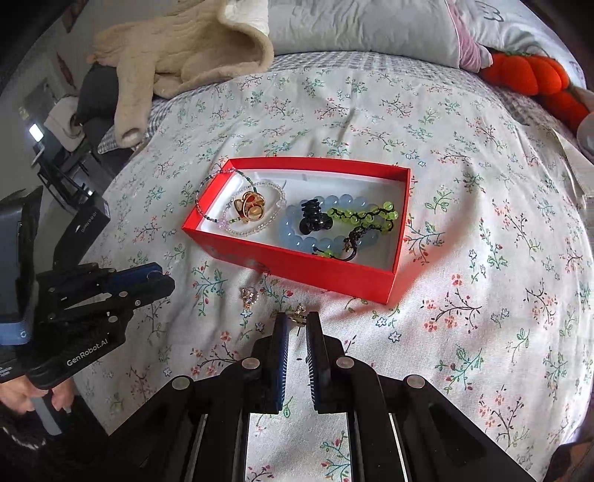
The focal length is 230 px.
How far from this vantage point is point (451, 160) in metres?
0.215

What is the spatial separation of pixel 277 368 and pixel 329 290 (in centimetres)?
10.9

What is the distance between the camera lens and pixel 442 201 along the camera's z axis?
195 mm

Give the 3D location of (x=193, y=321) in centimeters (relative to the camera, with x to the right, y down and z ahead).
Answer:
(-10.0, 5.7, 19.8)

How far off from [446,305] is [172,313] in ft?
0.838

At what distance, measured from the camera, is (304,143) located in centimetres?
27.4

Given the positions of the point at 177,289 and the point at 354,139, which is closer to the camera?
the point at 177,289

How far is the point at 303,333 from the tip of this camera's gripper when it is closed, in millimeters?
35

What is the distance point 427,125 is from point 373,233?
0.278m

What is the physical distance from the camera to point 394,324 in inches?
6.28

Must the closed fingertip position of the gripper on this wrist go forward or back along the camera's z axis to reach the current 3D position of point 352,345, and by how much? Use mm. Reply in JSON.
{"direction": "forward", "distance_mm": 29}

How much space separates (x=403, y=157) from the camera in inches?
8.99

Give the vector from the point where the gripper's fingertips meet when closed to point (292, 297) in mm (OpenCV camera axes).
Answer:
(-5, -8, 53)

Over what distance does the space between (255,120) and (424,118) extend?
0.995 feet

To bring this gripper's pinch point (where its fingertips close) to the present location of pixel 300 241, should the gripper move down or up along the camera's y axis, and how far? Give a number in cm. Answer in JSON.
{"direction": "up", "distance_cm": 5.1}

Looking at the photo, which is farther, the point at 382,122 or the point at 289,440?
the point at 382,122

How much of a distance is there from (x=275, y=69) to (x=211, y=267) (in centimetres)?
47.9

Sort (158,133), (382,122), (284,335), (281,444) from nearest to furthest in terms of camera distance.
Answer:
1. (284,335)
2. (281,444)
3. (382,122)
4. (158,133)

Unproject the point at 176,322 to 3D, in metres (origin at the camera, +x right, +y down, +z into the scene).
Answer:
(-0.121, 0.061, 0.201)

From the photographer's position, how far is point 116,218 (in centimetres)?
31.8

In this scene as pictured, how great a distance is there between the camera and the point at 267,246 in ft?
0.488

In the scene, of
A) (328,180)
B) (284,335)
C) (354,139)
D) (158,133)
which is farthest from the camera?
(158,133)

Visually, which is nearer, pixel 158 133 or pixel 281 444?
pixel 281 444

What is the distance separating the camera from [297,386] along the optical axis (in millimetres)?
150

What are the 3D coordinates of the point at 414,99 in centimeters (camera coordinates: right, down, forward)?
(19.6, -27.1, 27.6)

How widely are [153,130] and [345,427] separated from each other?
0.873m

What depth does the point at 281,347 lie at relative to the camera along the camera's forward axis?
0.300 feet
